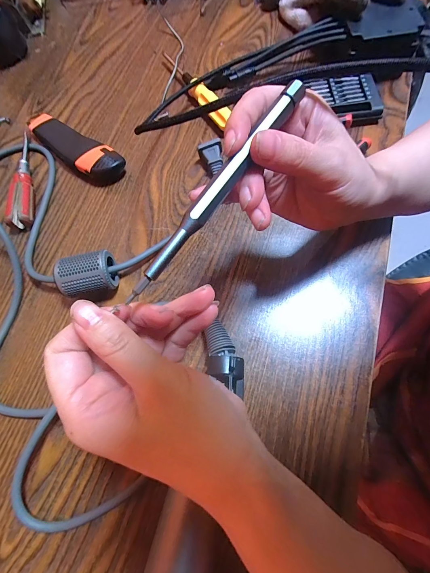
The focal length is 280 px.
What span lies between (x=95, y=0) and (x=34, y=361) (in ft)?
1.747

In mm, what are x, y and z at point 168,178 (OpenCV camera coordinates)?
(-52, -122, 322)

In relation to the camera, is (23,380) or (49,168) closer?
(23,380)

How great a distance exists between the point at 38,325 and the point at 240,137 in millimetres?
254

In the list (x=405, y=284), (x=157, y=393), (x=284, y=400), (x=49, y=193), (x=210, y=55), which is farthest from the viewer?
(x=405, y=284)

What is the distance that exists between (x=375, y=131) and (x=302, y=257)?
0.599 ft

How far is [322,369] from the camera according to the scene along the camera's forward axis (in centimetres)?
24.7

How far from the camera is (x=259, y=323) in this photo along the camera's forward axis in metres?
0.263

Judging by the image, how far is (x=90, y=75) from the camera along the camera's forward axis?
385mm

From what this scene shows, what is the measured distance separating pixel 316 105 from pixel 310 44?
257mm

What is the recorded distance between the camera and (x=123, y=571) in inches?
8.24

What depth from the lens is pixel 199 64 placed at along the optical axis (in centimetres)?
37.9

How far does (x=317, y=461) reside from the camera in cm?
22.5

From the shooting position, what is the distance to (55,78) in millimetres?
386

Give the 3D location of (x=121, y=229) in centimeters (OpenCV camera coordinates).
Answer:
(-10.0, -6.1, 30.4)

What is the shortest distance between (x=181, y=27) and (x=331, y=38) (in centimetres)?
21.5

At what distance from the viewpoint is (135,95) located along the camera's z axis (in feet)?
1.208

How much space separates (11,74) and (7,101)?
54 mm

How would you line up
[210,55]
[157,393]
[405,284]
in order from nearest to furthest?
1. [157,393]
2. [210,55]
3. [405,284]

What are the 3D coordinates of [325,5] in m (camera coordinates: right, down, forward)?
(0.131, -0.332, 0.335)

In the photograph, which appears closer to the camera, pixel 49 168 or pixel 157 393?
pixel 157 393

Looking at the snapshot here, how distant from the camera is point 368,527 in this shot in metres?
0.369

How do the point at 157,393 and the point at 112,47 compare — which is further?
the point at 112,47
